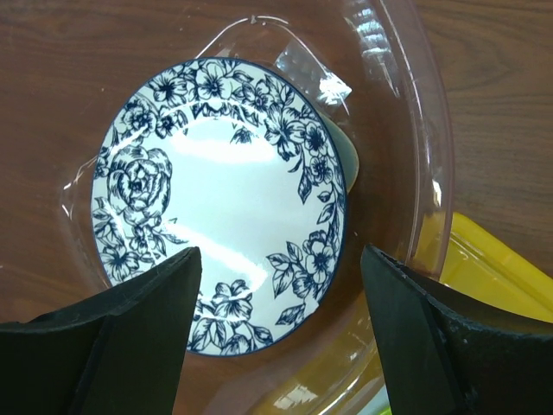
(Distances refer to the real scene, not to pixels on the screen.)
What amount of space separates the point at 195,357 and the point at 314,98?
0.285 metres

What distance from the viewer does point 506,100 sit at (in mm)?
257

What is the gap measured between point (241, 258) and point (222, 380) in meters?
0.171

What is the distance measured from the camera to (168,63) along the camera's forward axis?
0.347m

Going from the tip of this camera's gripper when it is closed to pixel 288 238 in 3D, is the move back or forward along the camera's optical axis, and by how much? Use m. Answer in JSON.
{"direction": "forward", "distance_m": 0.089}

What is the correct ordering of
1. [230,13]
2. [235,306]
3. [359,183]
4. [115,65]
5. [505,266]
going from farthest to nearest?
[115,65], [230,13], [359,183], [235,306], [505,266]

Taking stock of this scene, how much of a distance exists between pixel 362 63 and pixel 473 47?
0.085 meters

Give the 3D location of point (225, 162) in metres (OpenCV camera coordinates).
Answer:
(-0.043, -0.037, 0.254)

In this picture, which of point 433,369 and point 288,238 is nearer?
point 433,369

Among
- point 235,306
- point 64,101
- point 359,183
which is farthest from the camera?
point 64,101

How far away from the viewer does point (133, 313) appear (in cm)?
8.3

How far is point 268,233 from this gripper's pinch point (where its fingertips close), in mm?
95

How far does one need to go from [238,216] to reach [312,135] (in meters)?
0.082

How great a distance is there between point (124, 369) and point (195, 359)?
305 mm

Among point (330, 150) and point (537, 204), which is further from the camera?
point (537, 204)

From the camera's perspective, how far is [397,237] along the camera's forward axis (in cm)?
28.6

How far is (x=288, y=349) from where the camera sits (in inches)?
12.66

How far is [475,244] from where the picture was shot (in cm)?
21.5

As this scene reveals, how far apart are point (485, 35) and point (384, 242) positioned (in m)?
0.179

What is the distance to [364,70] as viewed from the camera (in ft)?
0.943

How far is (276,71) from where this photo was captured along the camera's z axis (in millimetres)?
311

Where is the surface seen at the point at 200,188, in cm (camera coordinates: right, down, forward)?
(-6.4, -1.9, 26.3)

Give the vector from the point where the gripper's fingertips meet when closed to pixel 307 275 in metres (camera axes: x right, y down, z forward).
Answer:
(0.017, 0.024, 0.079)

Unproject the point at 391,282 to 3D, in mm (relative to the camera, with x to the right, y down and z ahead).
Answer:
(34, 22, 107)

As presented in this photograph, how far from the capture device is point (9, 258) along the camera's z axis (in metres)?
0.439

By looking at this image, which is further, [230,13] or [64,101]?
[64,101]

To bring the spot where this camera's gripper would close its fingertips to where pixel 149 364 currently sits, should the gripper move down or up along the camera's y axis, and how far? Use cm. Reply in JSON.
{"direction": "down", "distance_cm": 2.4}
